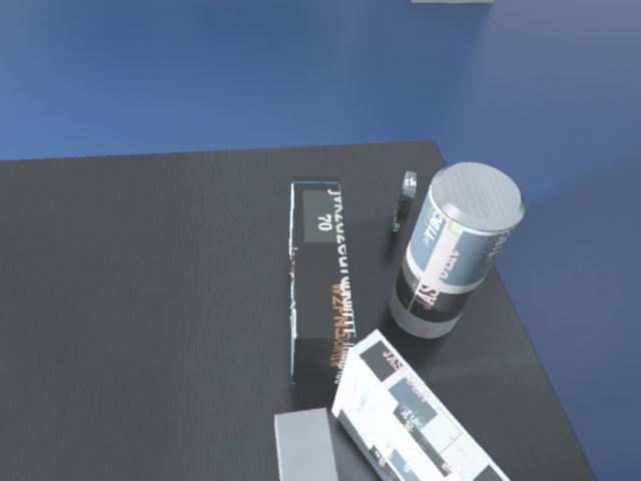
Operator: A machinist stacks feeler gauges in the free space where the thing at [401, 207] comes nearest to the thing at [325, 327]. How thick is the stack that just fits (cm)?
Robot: 6 cm
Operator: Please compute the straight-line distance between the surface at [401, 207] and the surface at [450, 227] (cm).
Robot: 13 cm
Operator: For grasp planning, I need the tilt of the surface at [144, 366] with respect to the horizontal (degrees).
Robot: 0°
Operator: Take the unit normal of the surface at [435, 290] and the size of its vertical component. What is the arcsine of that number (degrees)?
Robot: 0°
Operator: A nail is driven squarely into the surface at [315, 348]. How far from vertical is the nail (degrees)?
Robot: 90°
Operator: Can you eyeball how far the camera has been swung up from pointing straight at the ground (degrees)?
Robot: 39°
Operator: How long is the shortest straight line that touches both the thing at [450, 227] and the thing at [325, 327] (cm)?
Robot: 4 cm
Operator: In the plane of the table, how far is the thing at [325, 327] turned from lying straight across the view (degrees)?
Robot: 87°
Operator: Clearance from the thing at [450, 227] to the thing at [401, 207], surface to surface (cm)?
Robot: 5 cm
